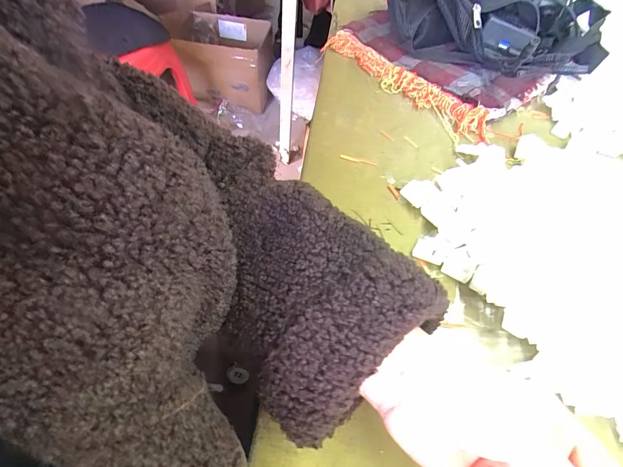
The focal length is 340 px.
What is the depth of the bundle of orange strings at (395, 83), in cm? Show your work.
Endpoints: (326, 43), (486, 134)
Physical span ≈ 26.4 cm
Apparent span = √((486 − 326)² + (134 − 43)²) = 184 px
Distance = focal length × physical span ÷ apparent span = 340 × 26.4 ÷ 184 = 48.8 cm
